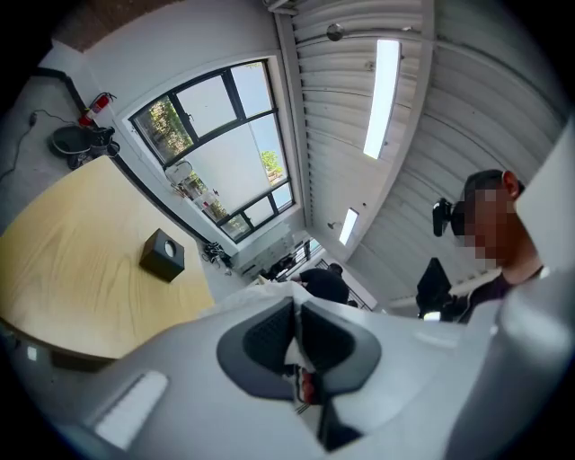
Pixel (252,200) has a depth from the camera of 308cm.
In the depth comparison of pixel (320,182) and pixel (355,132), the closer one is pixel (355,132).
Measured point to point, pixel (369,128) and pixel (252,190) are 251cm apart.
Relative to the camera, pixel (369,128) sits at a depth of 108cm.
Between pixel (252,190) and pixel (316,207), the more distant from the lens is pixel (316,207).
